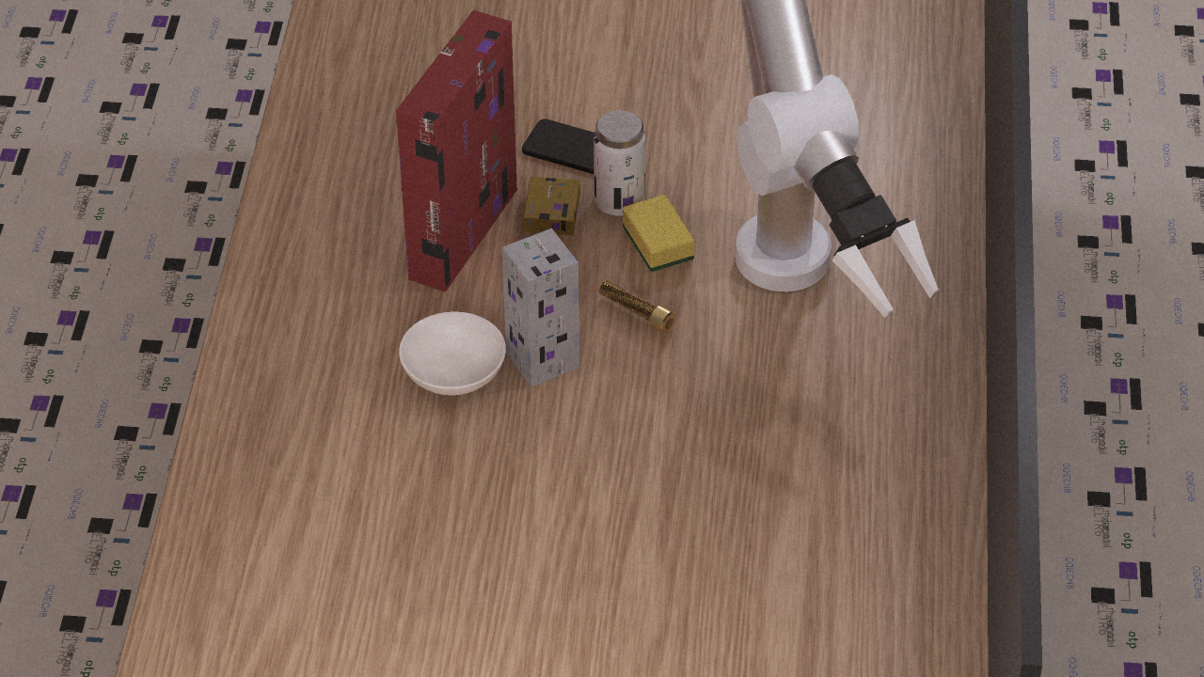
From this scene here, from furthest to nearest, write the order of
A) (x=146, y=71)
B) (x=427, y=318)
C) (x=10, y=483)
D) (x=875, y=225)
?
(x=146, y=71)
(x=10, y=483)
(x=427, y=318)
(x=875, y=225)

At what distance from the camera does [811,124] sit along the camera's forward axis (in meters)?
3.219

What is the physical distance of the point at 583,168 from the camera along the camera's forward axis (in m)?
3.666

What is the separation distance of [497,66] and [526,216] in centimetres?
22.6

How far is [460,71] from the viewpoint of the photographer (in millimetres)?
3372

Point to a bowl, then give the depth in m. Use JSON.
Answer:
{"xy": [452, 353], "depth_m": 3.437}

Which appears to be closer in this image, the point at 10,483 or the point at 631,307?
the point at 631,307

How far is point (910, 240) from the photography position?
3.218 m

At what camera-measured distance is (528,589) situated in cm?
318.4

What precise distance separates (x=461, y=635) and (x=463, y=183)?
2.020 ft

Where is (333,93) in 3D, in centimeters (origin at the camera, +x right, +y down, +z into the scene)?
(-36.5, -33.3, 378.0)

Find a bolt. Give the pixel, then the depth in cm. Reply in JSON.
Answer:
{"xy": [640, 307], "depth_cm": 346.6}

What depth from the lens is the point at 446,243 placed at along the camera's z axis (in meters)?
3.465

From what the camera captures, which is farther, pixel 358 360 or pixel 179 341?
pixel 179 341

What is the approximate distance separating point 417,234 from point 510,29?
0.279 metres

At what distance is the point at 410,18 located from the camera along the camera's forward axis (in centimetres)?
389.0

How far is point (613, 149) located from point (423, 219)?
26.7cm

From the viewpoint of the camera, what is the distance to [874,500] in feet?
10.744

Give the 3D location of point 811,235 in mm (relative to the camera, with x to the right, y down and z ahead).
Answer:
(264, -130, 3507)
